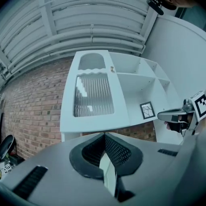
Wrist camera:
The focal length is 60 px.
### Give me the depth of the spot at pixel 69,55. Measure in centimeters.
92.9 centimeters.

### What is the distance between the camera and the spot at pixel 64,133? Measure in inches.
8.6 inches.

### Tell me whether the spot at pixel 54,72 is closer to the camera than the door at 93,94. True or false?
False.

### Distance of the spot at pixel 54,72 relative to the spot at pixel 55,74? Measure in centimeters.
7.0 centimeters.

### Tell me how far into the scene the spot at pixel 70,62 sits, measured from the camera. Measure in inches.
33.5 inches.

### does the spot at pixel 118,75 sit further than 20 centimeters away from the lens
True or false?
True.

